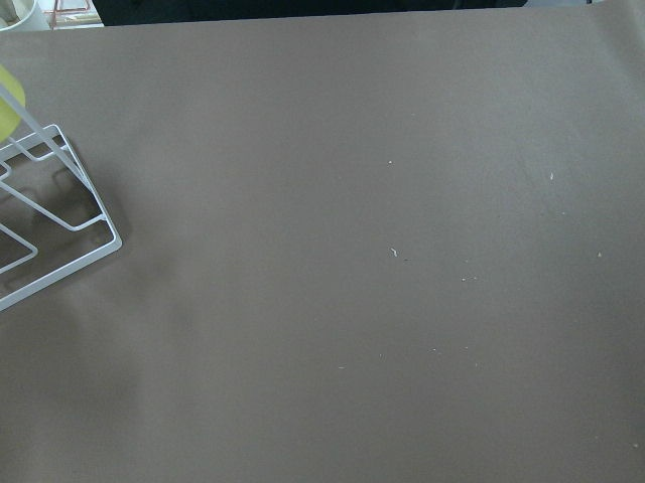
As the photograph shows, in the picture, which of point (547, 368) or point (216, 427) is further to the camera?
point (547, 368)

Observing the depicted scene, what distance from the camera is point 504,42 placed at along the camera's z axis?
0.480m

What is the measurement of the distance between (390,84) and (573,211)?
20.6 cm

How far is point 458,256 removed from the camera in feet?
1.294

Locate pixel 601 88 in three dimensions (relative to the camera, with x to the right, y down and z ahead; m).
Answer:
(0.276, -0.156, 0.464)

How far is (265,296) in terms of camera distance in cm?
37.5

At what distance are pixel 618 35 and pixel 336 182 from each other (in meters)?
0.350

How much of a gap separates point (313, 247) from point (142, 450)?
19.7 centimetres

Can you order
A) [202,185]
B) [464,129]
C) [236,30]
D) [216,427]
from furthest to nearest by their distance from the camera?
1. [236,30]
2. [464,129]
3. [202,185]
4. [216,427]

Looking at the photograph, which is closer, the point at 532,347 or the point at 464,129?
the point at 532,347

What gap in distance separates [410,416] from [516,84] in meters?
0.333

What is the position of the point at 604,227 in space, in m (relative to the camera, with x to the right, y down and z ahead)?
(0.246, -0.014, 0.409)

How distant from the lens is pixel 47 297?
368 mm

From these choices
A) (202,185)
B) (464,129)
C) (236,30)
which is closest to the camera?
(202,185)

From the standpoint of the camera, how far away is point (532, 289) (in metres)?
0.387

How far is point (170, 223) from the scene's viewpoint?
1.294ft

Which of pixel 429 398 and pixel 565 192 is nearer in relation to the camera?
pixel 429 398

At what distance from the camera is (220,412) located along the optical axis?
34.3cm

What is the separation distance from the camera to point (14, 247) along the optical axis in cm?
37.9

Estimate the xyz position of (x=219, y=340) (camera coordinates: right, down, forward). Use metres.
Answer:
(-0.080, 0.074, 0.362)

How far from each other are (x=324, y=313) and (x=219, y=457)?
12.8cm

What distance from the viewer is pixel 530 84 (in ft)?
1.518

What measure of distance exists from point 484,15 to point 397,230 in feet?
0.882
